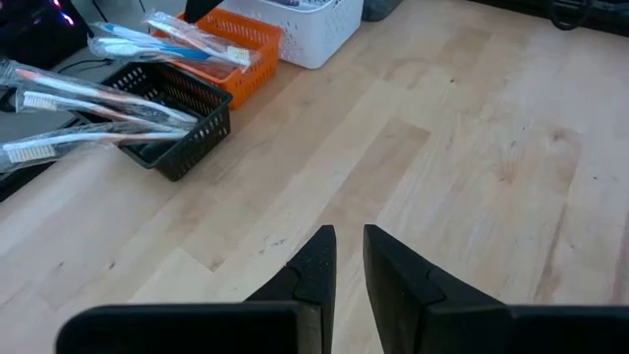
The actual distance between pixel column 203, row 28 and pixel column 294, row 25 is close to 15.8 cm.
Pixel column 61, row 45 lies at roughly 194.9 cm from the camera.
In the real scene, pixel column 195, row 300 and pixel column 61, row 45 are separated by 242.4 cm, point to point.
As for pixel column 294, row 25 and pixel column 203, row 28, the farther away is pixel column 203, row 28.
Pixel column 163, row 147 lies at roughly 35.4 cm from the camera.
The distance between the lens and pixel column 195, row 300 is 27.0 cm.
The camera is separated from pixel column 507, row 150 by 33.1 cm.
